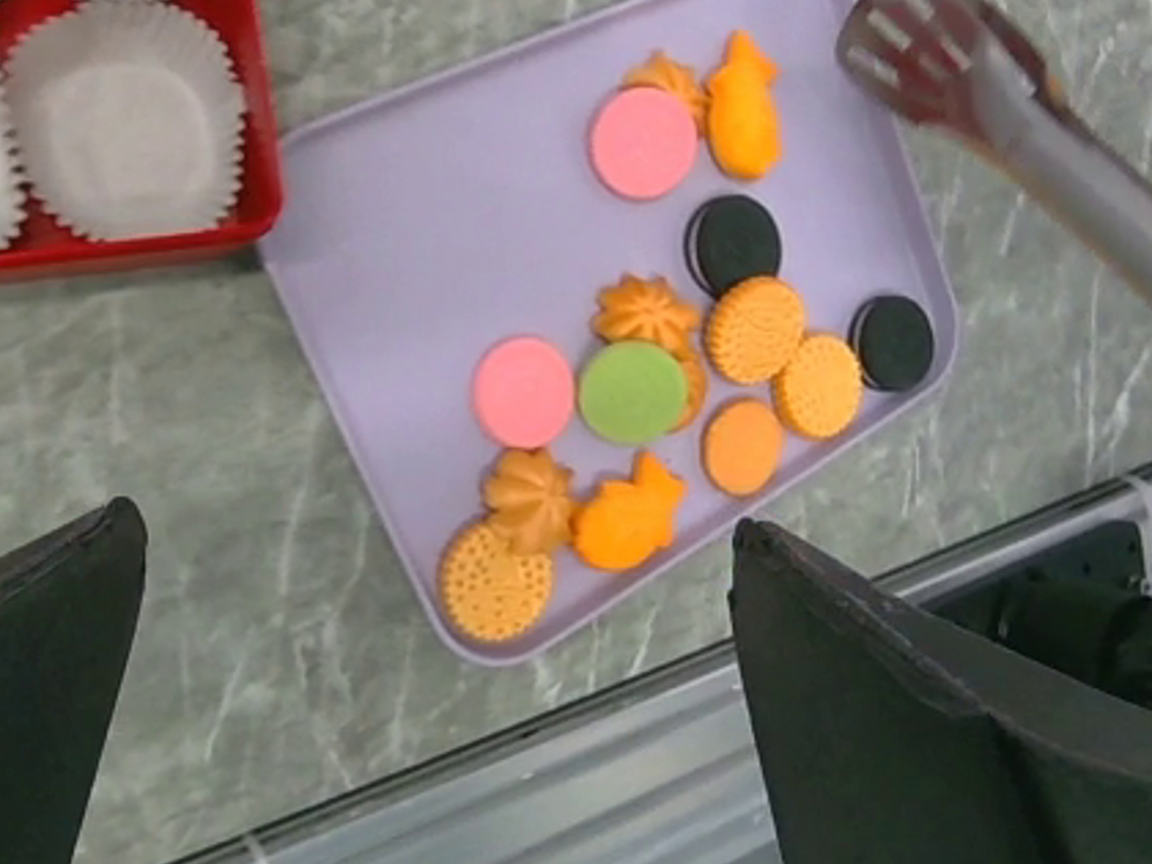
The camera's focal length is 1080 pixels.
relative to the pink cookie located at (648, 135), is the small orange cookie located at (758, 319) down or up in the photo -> down
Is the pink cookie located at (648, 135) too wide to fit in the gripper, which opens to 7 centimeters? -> no
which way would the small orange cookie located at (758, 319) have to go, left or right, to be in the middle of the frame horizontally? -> left
